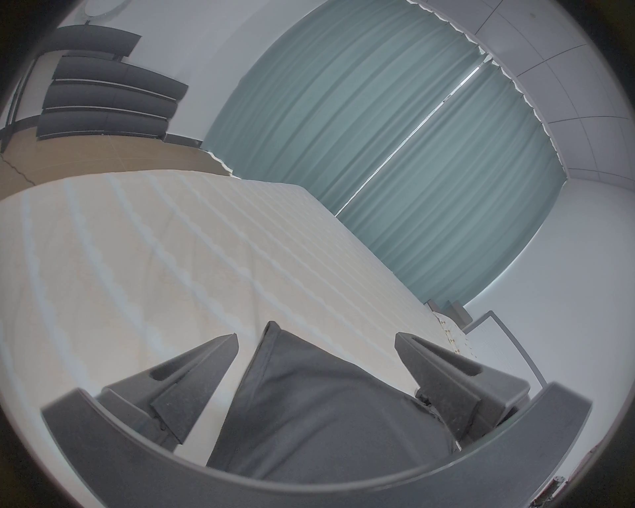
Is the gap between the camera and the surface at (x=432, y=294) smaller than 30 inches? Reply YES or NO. NO.
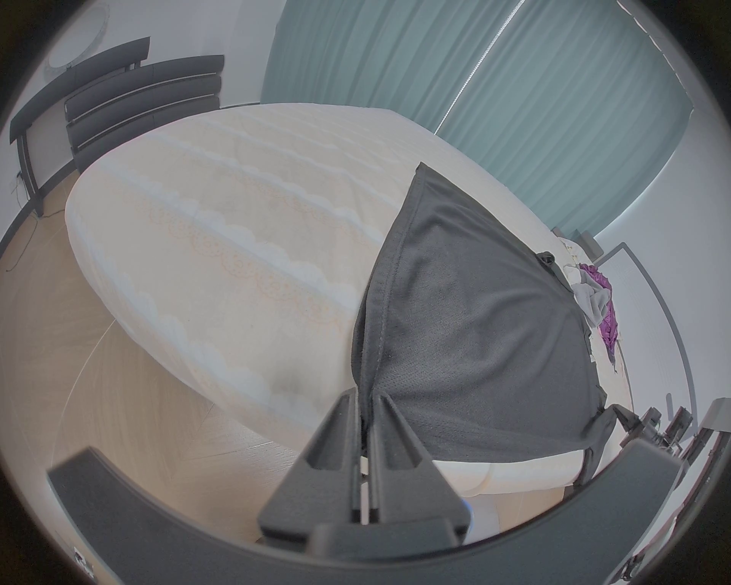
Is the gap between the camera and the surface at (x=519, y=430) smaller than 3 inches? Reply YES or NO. NO.
